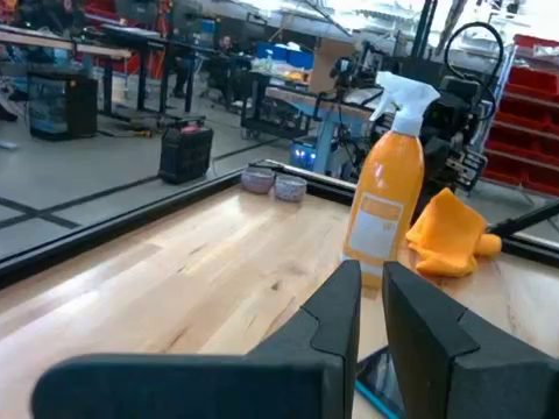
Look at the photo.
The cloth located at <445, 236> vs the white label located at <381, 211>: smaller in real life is the white label.
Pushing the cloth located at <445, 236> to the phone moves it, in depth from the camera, closer
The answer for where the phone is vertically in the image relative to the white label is down.
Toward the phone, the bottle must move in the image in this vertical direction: down.
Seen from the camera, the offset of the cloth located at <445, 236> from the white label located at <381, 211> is 126 mm right, 42 mm down and 164 mm forward.
